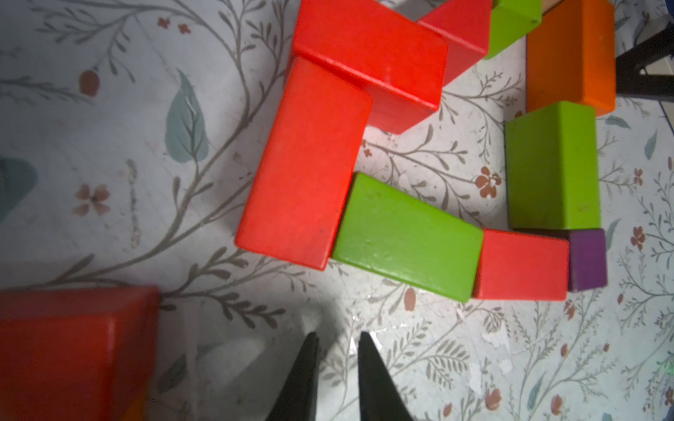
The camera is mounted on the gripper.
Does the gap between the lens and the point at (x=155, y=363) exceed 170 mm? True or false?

False.

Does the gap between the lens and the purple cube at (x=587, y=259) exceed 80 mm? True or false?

True.

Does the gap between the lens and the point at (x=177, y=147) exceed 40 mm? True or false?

True.

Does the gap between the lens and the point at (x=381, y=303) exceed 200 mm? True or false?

False.

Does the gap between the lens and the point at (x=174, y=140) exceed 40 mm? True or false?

True.

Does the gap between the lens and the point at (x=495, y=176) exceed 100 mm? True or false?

True.

